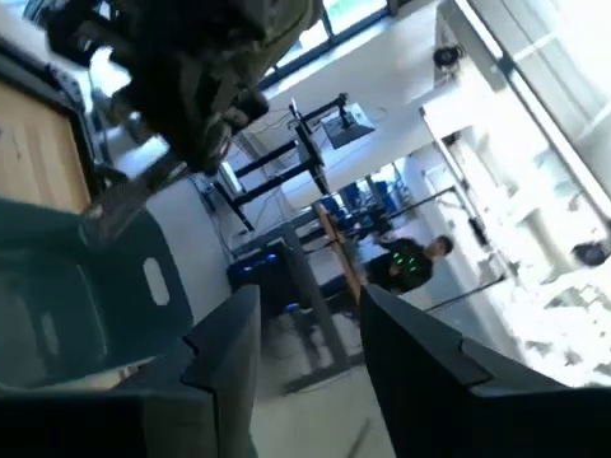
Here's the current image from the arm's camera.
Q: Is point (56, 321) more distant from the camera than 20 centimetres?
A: yes
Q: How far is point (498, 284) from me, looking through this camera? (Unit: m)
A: approximately 4.281 metres
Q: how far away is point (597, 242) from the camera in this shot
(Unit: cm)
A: approximately 374.7 centimetres
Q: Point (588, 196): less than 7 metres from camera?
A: yes
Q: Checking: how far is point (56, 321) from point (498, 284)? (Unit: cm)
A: approximately 446.1 centimetres
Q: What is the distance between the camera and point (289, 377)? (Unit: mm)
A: approximately 3231 millimetres
